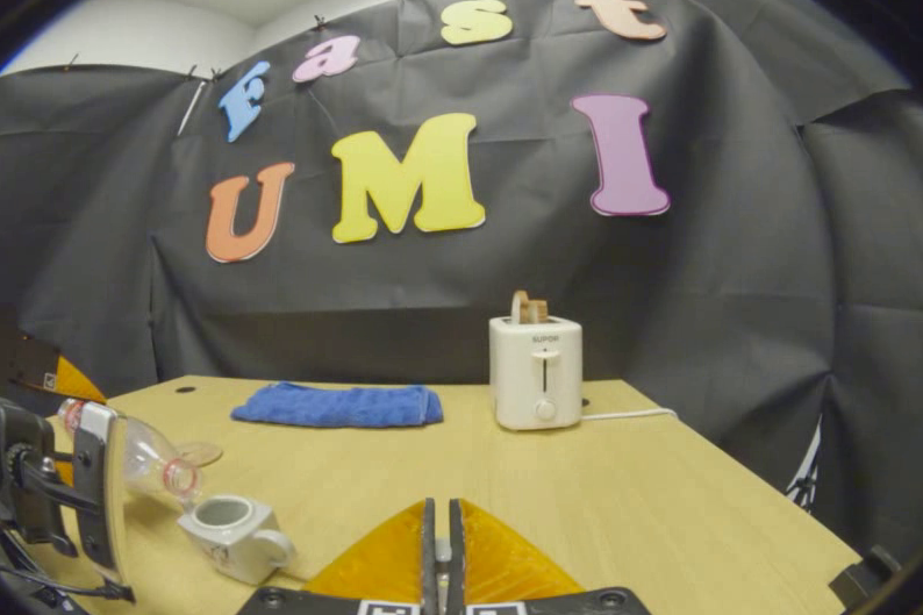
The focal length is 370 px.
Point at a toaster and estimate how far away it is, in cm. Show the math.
Pixel: (535, 372)
Edges: (489, 367), (581, 367)
Apparent size = 581 − 489 = 92 px
Real size ≈ 12.4 cm
Depth = focal length × real size / apparent size = 370 × 12.4 / 92 = 49.9 cm
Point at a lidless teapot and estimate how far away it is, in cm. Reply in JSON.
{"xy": [229, 533], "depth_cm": 16.3}
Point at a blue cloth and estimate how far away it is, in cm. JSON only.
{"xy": [337, 405], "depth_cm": 57.1}
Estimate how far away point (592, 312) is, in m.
0.651
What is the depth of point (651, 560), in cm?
18.4
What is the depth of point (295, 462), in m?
0.393
